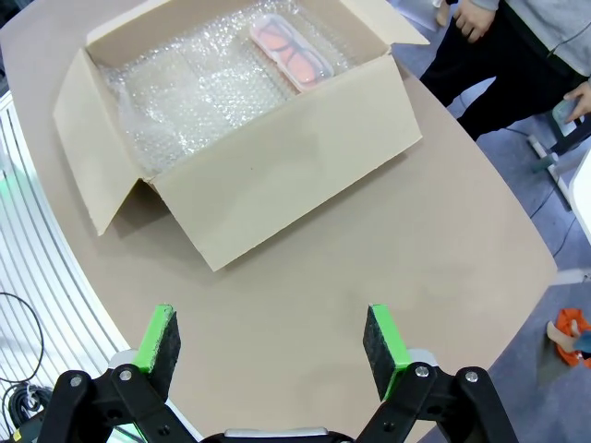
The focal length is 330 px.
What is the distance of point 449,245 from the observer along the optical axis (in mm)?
452

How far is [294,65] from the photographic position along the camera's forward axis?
17.85 inches

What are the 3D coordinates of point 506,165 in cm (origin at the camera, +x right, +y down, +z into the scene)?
(110.1, -32.9, 148.9)

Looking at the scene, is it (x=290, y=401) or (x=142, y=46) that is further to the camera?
(x=142, y=46)

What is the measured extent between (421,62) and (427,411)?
189.1 cm

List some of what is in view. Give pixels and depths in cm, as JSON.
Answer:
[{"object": "box", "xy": [287, 176], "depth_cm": 38.7}]

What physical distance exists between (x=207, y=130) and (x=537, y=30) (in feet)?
2.59

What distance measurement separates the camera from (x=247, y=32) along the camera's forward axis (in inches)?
18.85

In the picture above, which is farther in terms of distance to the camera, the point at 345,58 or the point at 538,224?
the point at 538,224

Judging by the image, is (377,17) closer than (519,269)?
Yes

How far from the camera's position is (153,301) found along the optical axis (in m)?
0.40

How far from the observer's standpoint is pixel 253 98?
457mm

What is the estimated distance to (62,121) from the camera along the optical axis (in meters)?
0.39

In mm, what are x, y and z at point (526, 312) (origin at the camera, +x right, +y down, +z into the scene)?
(377, 137, 443)

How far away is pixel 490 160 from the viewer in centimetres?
148.5

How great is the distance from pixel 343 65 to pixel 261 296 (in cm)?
35.8

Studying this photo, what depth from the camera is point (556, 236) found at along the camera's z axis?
1.45 meters

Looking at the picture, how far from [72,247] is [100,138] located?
0.557ft
